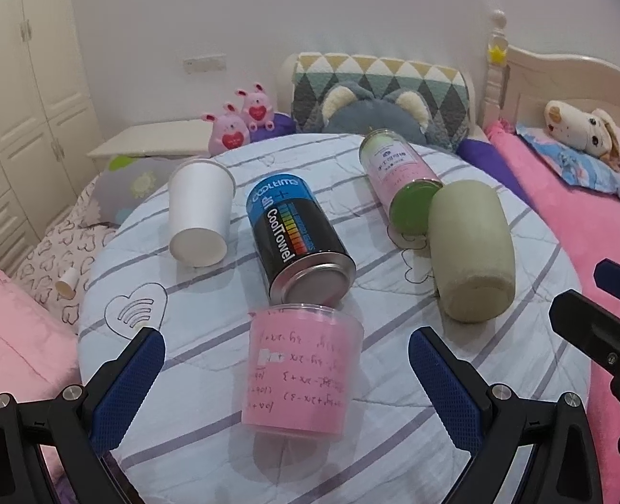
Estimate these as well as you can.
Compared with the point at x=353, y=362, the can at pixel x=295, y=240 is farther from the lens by 0.044 m.
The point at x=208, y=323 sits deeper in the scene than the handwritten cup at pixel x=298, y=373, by 0.079 m.
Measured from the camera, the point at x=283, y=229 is 0.208 m away.
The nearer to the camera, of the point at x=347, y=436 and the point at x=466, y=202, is the point at x=347, y=436.
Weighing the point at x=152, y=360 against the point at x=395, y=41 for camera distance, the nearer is the point at x=152, y=360.
